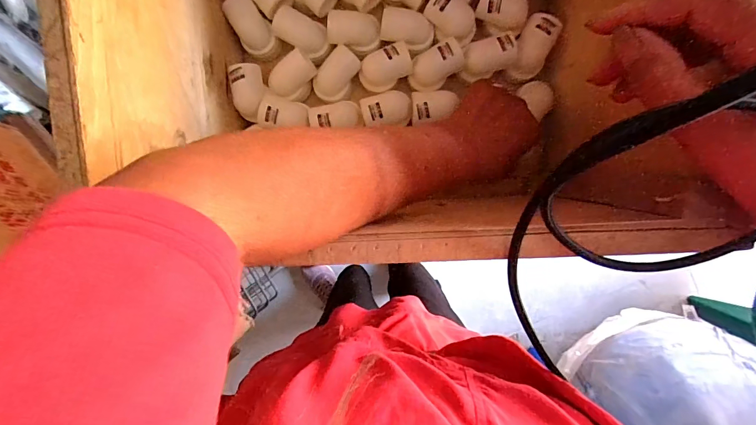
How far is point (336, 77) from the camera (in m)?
0.39
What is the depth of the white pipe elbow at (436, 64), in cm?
39.2
